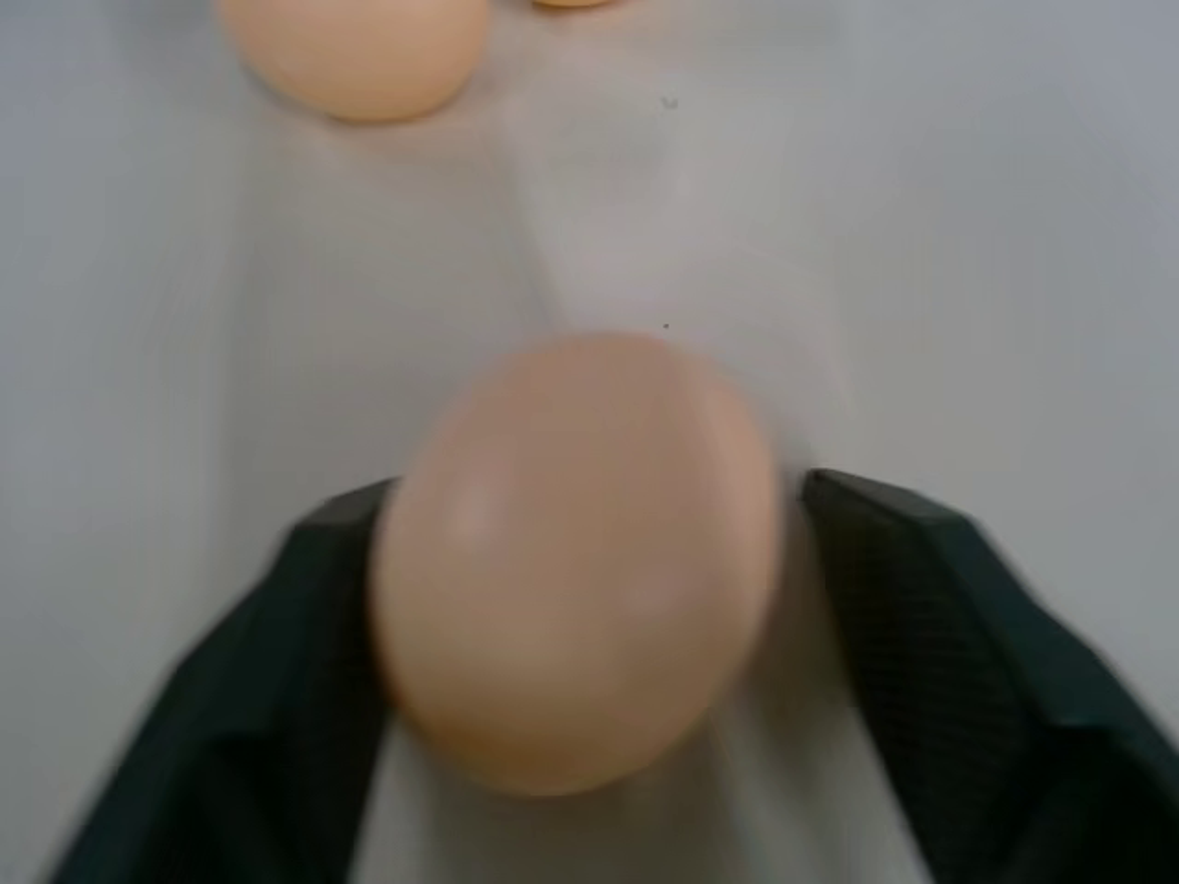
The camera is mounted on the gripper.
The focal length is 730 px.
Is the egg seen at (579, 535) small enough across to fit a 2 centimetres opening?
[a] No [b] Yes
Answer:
[a] No
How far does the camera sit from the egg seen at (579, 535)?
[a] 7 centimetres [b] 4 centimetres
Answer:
[a] 7 centimetres
